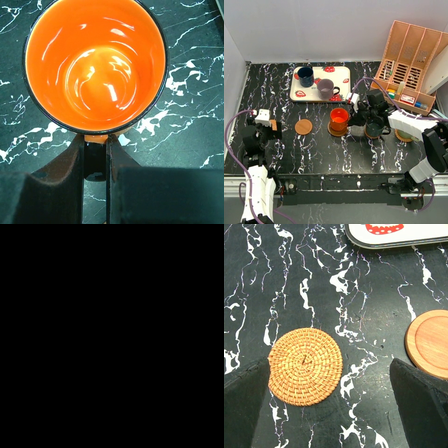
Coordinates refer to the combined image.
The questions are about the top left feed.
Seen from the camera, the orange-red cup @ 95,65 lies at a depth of 0.149 m.
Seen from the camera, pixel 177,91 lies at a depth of 0.223 m.
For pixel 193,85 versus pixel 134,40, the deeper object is pixel 193,85.
